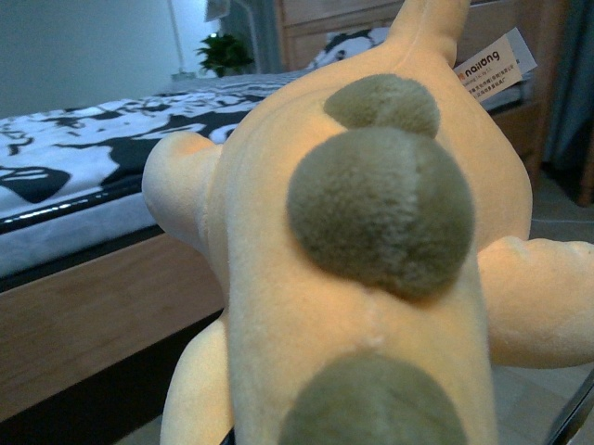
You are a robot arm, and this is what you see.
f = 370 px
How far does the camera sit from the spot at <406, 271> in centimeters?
6.4 centimeters
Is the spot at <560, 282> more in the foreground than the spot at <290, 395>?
no
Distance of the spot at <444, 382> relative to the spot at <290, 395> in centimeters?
2.8 centimeters
